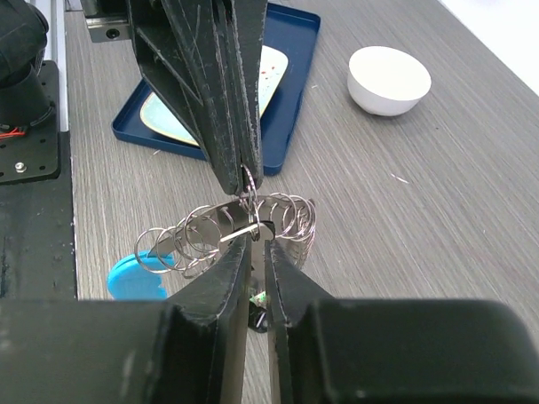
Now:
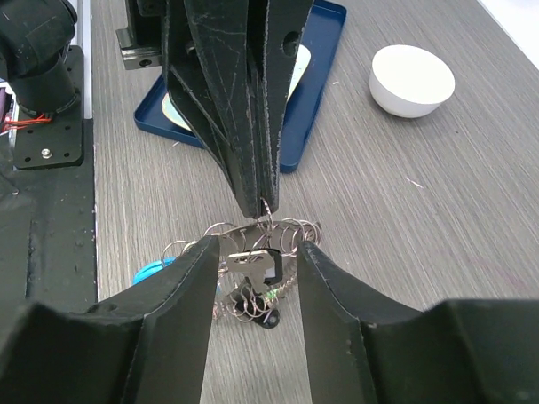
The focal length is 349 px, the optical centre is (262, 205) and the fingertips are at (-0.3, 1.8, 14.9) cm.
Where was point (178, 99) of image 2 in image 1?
[149, 72]
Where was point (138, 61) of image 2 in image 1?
[105, 31]
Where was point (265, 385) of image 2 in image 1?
[262, 394]
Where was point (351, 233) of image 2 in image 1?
[340, 232]
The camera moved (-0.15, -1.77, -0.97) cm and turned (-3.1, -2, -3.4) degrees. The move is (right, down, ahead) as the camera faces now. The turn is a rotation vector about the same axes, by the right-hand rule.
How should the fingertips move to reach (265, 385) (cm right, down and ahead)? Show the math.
Match in image 1: (262, 394)
Lens distortion: small
Corrected for the turn = (262, 394) rotated by (3.1, 2, 3.4) degrees = (264, 370)
Disparity in y = 370 - 385 = -15 px
Pixels from centre = 370 - 205 = 165 px
Depth = (focal length * move down - pixels from centre * move ahead) / disparity = (349 * (-1.77) - 165 * (-0.97)) / (-15) = (-617.73 - (-160.05)) / (-15) = -457.68 / (-15) = 30.5 cm
Right of the camera: about 0.3 cm
Down from the camera: about 15.9 cm
From the fingertips = (right, down, depth) - fingertips = (0.3, 15.9, 30.5) - (-0.3, 1.8, 14.9) = (0.6, 14.1, 15.6) cm
If I closed now, would that point be between the fingertips? no
